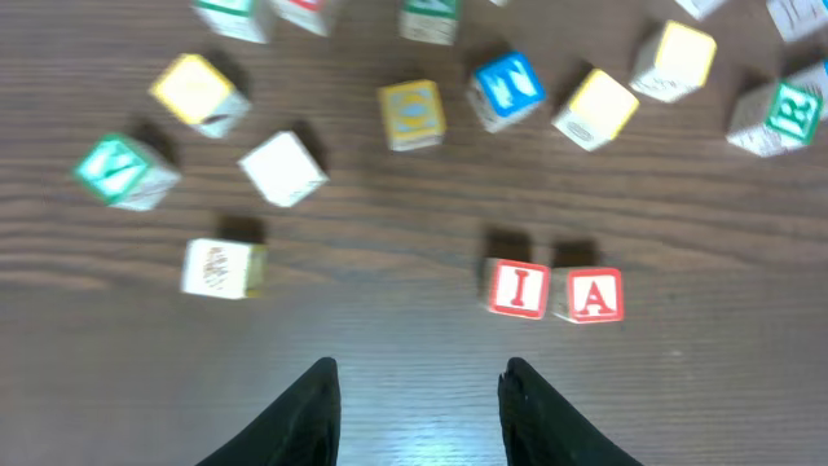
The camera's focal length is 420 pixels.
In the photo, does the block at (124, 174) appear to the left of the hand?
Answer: Yes.
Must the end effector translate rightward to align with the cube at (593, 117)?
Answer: Yes.
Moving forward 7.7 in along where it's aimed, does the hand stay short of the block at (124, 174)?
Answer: No.
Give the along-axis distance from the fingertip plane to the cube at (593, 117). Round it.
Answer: ~17 cm.
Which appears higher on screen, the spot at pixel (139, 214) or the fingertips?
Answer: The spot at pixel (139, 214).
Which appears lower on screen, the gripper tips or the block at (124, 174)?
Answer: The gripper tips.
